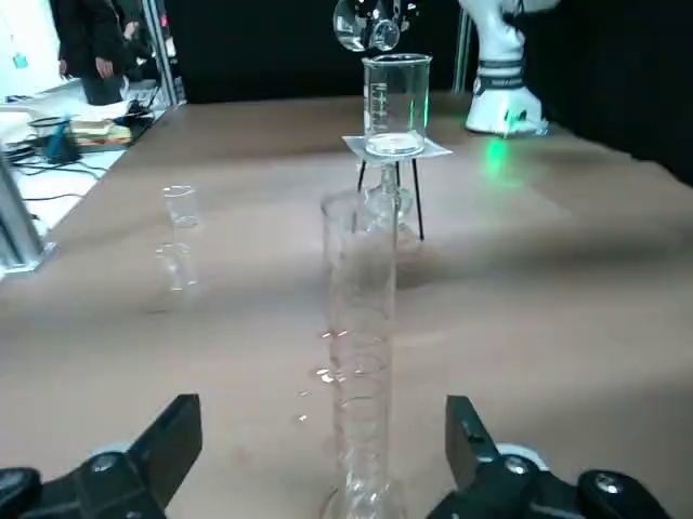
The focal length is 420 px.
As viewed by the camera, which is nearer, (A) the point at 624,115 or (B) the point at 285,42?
(A) the point at 624,115

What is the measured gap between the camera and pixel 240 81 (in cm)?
160.8

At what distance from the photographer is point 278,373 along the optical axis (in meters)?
0.411

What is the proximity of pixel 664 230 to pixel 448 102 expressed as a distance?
3.439 feet

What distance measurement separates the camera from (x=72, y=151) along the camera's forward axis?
1.058 m

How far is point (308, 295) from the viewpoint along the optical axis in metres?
0.520

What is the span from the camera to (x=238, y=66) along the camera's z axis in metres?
1.579

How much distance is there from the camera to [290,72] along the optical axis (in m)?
1.611

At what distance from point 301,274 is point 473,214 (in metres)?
0.322

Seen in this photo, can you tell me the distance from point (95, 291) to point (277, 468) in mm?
370

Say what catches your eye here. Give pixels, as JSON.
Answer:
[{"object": "tall glass cylinder", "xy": [364, 357]}]

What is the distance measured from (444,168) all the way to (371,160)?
0.384 metres

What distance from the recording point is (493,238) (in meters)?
0.632

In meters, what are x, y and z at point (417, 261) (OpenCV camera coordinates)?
(0.096, -0.006, 0.584)

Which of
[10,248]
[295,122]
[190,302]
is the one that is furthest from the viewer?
[295,122]

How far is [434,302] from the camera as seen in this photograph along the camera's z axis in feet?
1.647

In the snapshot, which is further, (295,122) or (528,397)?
(295,122)

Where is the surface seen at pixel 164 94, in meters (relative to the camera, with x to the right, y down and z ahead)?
(-0.704, -0.654, 1.592)
